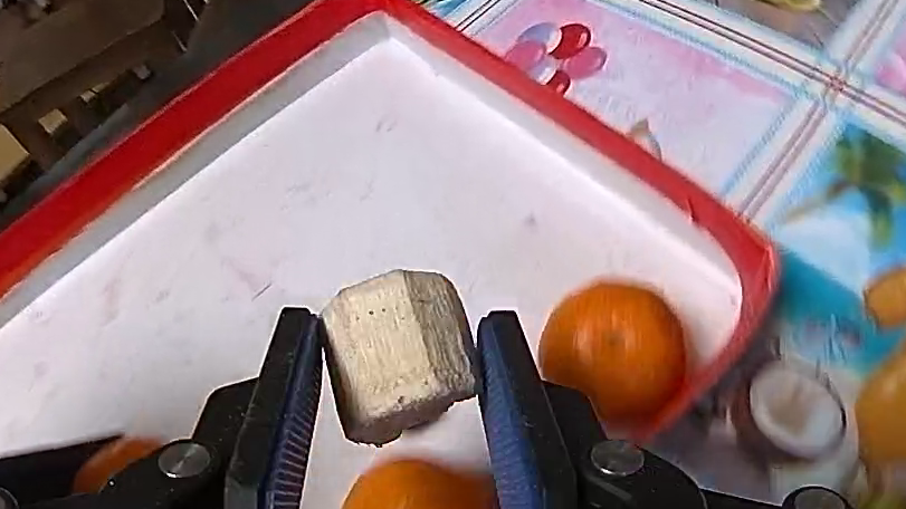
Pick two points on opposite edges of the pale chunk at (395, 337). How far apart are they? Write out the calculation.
Physical size: about 2.8 cm
Edge pixels: (380, 276), (418, 426)
Size in the image = sqrt((418 - 380)^2 + (426 - 276)^2) = 155 px
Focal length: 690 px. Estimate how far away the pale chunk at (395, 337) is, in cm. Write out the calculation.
Depth = focal length * physical size / size in the image = 690 * 2.8 / 155 = 12.5 cm
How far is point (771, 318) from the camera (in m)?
0.166
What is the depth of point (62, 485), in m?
0.156
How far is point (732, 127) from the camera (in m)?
0.211
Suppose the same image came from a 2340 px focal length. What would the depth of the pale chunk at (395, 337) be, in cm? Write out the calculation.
Depth = focal length * physical size / size in the image = 2340 * 2.8 / 155 = 42.3 cm
